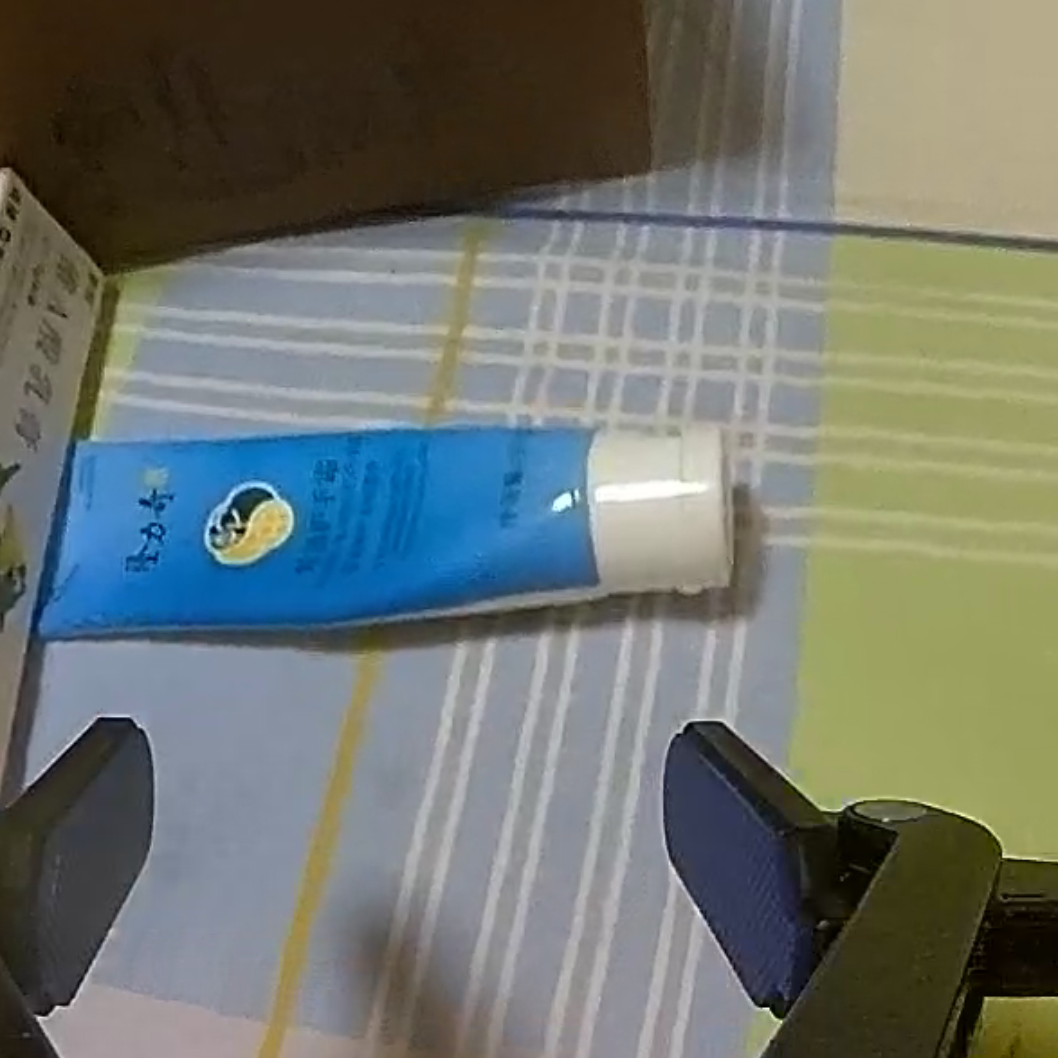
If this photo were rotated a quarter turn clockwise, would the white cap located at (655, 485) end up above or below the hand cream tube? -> below
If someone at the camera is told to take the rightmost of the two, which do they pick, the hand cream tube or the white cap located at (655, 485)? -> the white cap
